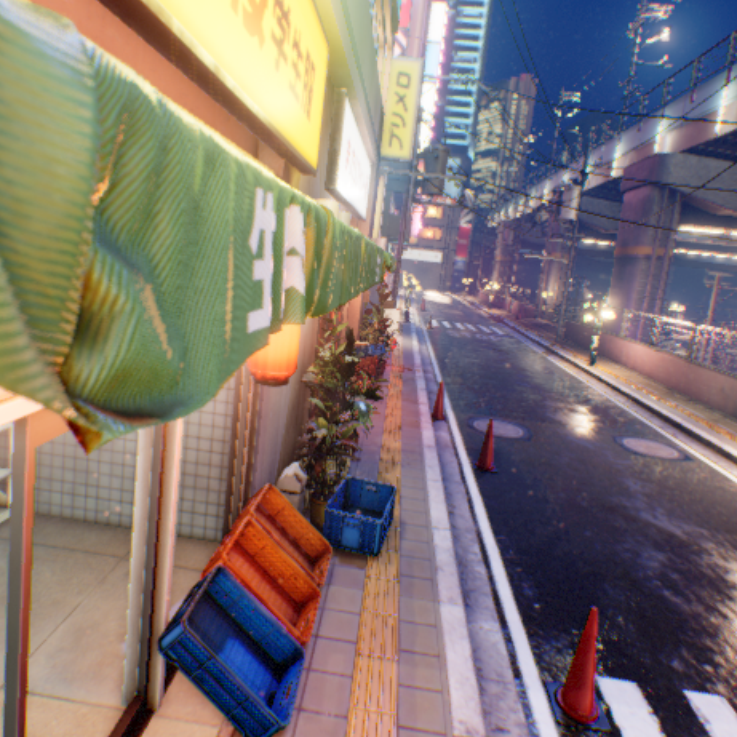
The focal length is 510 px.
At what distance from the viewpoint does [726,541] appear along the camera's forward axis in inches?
293

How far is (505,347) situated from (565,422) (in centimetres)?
1165

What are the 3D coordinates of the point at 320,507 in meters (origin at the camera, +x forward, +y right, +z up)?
(5.98, -0.55, -1.55)

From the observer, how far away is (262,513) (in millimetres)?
5191

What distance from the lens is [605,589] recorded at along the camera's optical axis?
5947mm

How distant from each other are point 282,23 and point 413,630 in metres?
4.96

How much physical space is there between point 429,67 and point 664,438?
141ft

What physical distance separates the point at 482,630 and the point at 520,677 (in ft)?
1.75

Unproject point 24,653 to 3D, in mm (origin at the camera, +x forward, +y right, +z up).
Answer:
(2159, -1387, -1133)

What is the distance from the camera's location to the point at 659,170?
22.4 m

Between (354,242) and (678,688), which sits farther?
(678,688)

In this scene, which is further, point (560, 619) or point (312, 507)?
point (312, 507)

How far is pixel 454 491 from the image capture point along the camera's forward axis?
7.89m

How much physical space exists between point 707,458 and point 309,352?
29.1 feet

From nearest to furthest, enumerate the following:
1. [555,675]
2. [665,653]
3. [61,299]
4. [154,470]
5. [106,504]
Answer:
[61,299], [154,470], [555,675], [665,653], [106,504]

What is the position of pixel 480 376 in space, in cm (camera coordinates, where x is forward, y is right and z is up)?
(1656, 357, -18)

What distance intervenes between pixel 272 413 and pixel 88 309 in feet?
17.8

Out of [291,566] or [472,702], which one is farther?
[291,566]

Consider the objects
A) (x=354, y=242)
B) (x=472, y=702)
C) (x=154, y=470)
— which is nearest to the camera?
(x=354, y=242)

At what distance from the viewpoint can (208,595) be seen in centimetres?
390

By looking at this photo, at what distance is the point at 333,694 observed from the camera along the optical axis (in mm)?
3880

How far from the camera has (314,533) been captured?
5.32 meters

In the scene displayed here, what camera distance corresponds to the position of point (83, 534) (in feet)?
17.5
